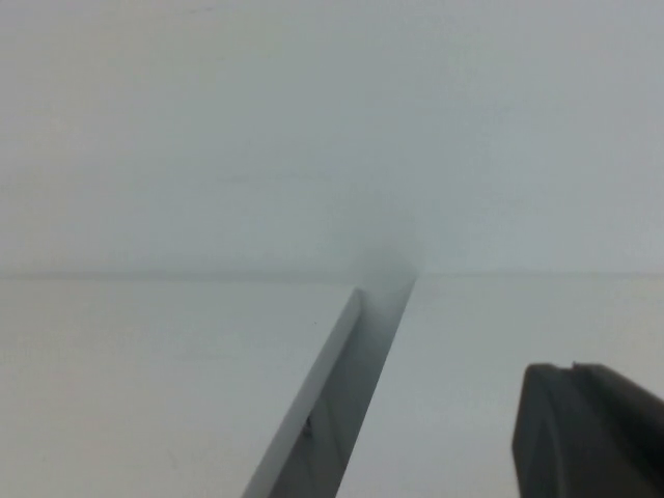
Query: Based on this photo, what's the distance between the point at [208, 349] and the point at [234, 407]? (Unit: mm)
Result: 100 millimeters
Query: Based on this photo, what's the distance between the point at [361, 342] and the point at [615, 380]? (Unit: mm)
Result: 608 millimeters
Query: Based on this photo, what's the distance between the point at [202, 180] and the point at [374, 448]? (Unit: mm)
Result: 352 millimeters
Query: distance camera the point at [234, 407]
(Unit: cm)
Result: 51.9 centimeters
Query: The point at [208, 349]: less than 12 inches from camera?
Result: No
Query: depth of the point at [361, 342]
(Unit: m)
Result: 0.709 meters
